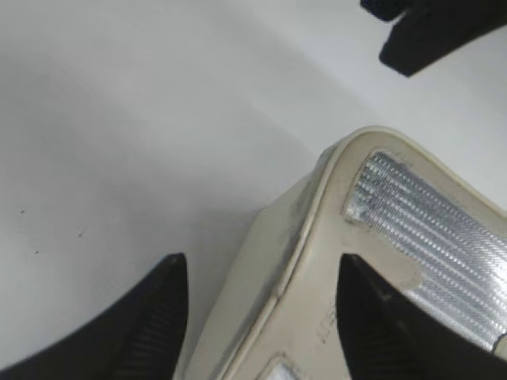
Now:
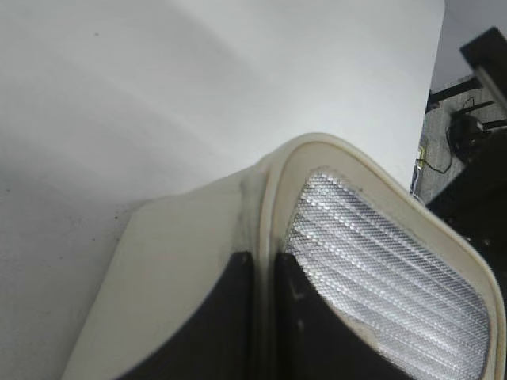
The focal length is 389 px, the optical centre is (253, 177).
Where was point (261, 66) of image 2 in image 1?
[381, 111]
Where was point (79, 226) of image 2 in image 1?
[235, 209]
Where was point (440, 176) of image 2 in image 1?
out of view
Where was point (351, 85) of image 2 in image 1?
[472, 130]
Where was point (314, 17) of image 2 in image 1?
[437, 73]
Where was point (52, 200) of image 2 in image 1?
[221, 190]
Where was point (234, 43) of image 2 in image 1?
[359, 93]
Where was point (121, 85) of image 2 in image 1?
[272, 121]
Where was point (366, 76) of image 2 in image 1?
[490, 123]
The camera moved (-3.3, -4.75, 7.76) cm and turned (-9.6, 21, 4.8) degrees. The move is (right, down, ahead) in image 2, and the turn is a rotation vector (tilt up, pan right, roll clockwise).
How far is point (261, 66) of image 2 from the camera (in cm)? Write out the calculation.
Match in image 1: (381, 111)
Lens distortion: small
With the camera's turn undone = (381, 111) rotated by (9.6, -21, -4.8) degrees = (228, 41)
Shift in x = 228 - 261 = -33 px
Pixels from centre = 228 - 253 = -25 px
Depth = (focal length · move right - pixels from centre · move ahead) / shift = (389 · (-3.3) - (-25) · 7.76) / (-33) = (-1283.7 - (-194)) / (-33) = -1089.7 / (-33) = 33.0 cm
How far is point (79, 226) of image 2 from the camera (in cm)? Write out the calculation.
Match in image 1: (235, 209)
Lens distortion: small
With the camera's turn undone = (235, 209) rotated by (9.6, -21, -4.8) degrees = (83, 151)
Shift in y = 151 - 226 = -75 px
Pixels from centre = 151 - 177 = -26 px
Depth = (focal length · move down - pixels from centre · move ahead) / shift = (389 · (-4.75) - (-26) · 7.76) / (-75) = (-1847.75 - (-201.76)) / (-75) = -1645.99 / (-75) = 21.9 cm
